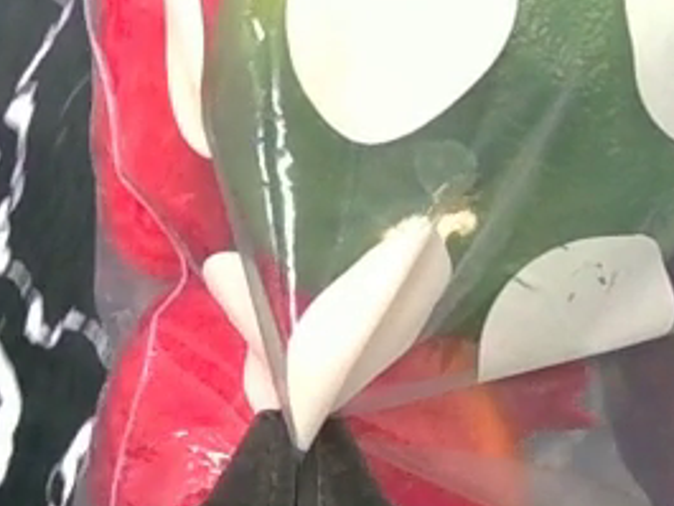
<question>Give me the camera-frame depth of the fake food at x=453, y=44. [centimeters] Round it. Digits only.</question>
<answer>14</answer>
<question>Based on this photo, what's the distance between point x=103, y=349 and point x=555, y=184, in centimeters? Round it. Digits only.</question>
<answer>19</answer>
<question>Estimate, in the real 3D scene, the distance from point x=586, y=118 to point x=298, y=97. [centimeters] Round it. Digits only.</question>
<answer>4</answer>
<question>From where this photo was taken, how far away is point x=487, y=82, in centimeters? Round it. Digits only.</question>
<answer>14</answer>
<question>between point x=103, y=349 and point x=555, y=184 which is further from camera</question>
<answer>point x=103, y=349</answer>
